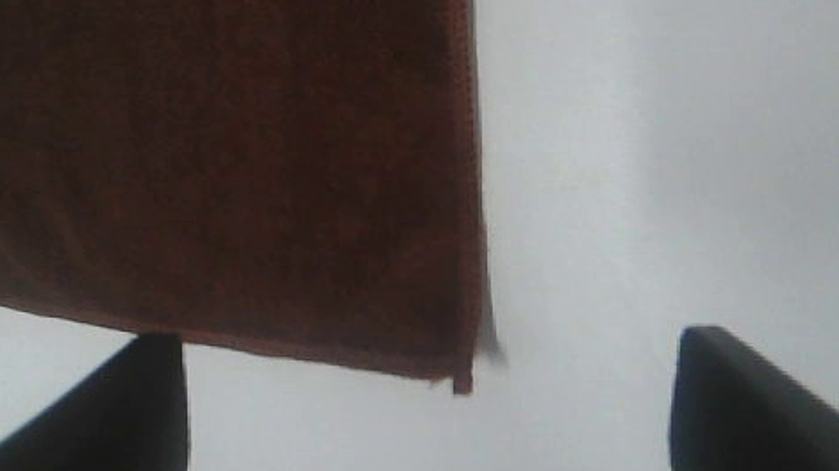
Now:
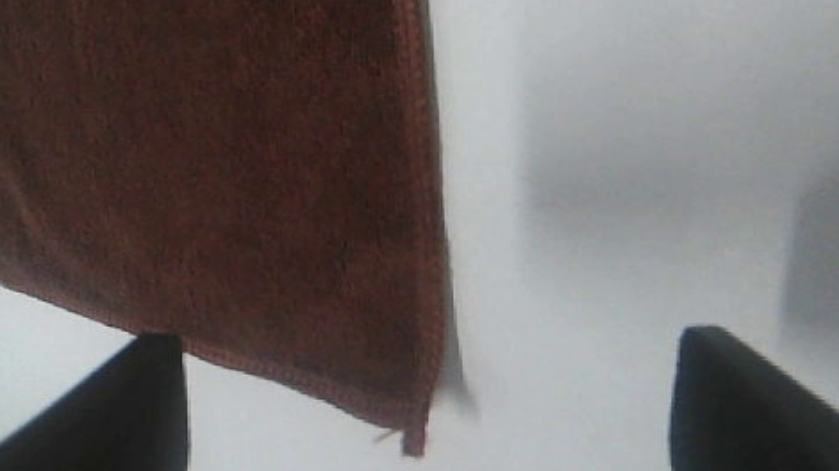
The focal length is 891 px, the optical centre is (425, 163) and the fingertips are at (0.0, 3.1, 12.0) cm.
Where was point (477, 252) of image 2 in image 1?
[511, 231]
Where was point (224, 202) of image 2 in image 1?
[283, 211]
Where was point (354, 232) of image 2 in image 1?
[405, 224]
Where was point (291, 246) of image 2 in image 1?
[345, 242]
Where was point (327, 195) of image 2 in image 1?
[382, 195]
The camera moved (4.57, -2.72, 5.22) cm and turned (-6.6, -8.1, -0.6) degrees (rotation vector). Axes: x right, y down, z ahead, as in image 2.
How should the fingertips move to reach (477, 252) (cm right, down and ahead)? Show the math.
In image 1: (511, 231)
Lens distortion: small
Corrected for the turn = (511, 231) rotated by (6.6, 8.1, 0.6) degrees = (640, 130)
Parallax in x = 640 - 477 = 163 px
Pixels from centre = 640 - 425 = 215 px
Depth = (focal length * move right - pixels from centre * move ahead) / parallax = (891 * 4.57 - 215 * 5.22) / 163 = (4071.87 - 1122.3) / 163 = 2949.57 / 163 = 18.1 cm
Right of the camera = (x - centre x) * depth / focal length = (477 - 425) * 18.1 / 891 = 1.1 cm
Down from the camera = (y - centre y) * depth / focal length = (252 - 163) * 18.1 / 891 = 1.8 cm
Offset = (right, down, depth) - fingertips = (1.1, 1.8, 18.1) - (0.0, 3.1, 12.0) = (1.1, -1.3, 6.1) cm
Between the fingers? no
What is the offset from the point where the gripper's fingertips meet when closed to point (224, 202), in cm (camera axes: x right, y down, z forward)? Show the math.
In image 1: (283, 211)
Lens distortion: small
Corrected for the turn = (283, 211) rotated by (6.6, 8.1, 0.6) degrees = (410, 107)
Parallax in x = 410 - 224 = 186 px
Pixels from centre = 410 - 425 = -15 px
Depth = (focal length * move right - pixels from centre * move ahead) / parallax = (891 * 4.57 - (-15) * 5.22) / 186 = (4071.87 - (-78.3)) / 186 = 4150.17 / 186 = 22.3 cm
Right of the camera = (x - centre x) * depth / focal length = (224 - 425) * 22.3 / 891 = -5.0 cm
Down from the camera = (y - centre y) * depth / focal length = (202 - 163) * 22.3 / 891 = 1.0 cm
Offset = (right, down, depth) - fingertips = (-5.0, 1.0, 22.3) - (0.0, 3.1, 12.0) = (-5.0, -2.1, 10.3) cm
Between the fingers? no
